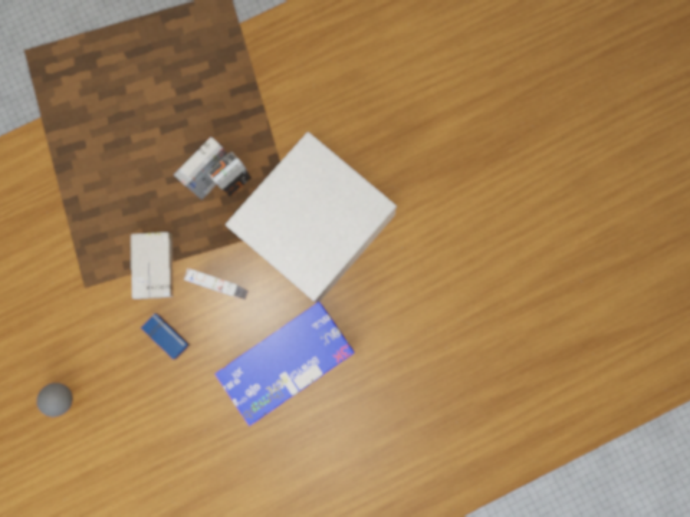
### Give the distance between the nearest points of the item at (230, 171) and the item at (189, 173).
0.7 centimetres

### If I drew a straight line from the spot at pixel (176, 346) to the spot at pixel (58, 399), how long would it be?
15.6 centimetres

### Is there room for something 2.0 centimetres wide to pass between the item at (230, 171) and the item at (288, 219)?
yes

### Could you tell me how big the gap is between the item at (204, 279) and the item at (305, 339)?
6.3 centimetres

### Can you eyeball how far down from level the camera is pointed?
83°

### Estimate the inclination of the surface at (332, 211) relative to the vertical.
90°

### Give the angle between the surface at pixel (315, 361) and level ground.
0°

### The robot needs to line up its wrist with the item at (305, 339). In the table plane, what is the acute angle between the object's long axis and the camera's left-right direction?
35°

